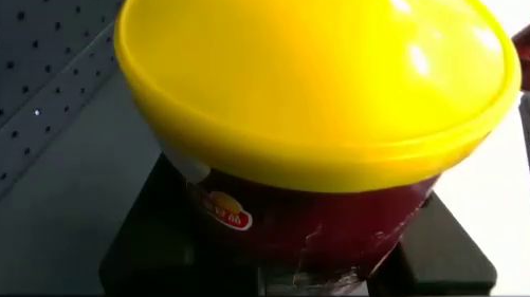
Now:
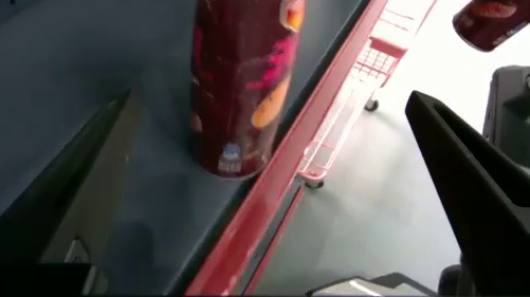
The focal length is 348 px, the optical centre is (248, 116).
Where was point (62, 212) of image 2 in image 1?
on the gripper
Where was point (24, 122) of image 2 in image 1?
out of view
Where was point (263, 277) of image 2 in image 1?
out of view
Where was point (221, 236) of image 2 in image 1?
out of view
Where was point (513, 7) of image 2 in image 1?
out of view
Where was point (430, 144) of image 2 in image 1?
on the gripper
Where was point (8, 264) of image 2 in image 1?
on the gripper
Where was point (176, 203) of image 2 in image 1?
out of view
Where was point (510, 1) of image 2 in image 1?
out of view
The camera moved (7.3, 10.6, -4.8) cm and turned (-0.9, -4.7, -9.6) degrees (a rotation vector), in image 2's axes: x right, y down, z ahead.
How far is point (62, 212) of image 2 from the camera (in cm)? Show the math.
Match in image 1: it moves with the camera, so can't triangulate
Depth ~ 7.5 cm
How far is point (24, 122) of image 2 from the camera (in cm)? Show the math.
Match in image 1: out of view, so can't triangulate
Depth ~ 28.1 cm
